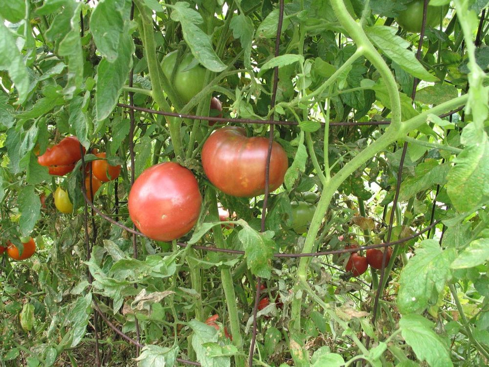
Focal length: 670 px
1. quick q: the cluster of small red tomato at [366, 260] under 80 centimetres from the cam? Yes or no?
no
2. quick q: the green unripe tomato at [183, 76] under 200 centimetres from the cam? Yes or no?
yes
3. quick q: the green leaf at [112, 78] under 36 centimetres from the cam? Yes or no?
no
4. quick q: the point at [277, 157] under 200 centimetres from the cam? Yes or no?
yes
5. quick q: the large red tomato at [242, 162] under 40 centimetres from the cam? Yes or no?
no
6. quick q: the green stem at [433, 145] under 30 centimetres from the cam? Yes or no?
no
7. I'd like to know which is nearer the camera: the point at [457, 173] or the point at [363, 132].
the point at [457, 173]
